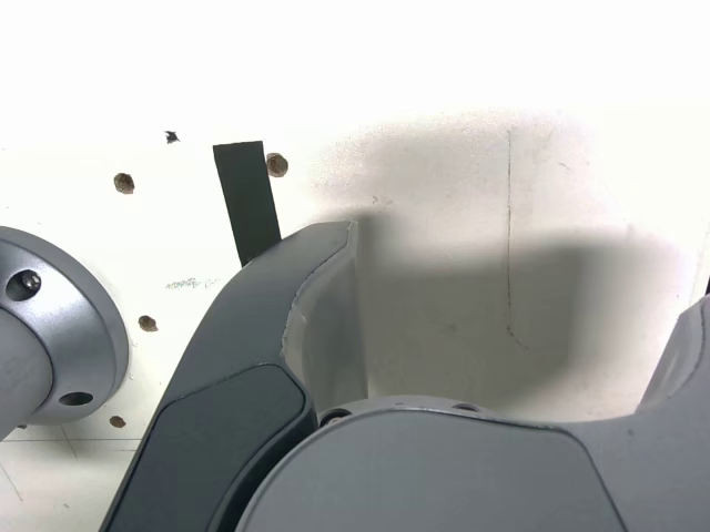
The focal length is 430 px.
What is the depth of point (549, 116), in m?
0.15
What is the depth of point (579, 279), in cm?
17.8
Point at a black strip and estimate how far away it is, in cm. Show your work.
Position in the image: (240, 161)
Opposite edges: (226, 206), (272, 197)
Apparent size = √((272 − 226)² + (206 − 197)²) = 47 px
Actual size ≈ 2.0 cm
Depth = focal length × actual size / apparent size = 430 × 2.0 / 47 = 18.3 cm
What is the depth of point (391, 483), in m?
0.05
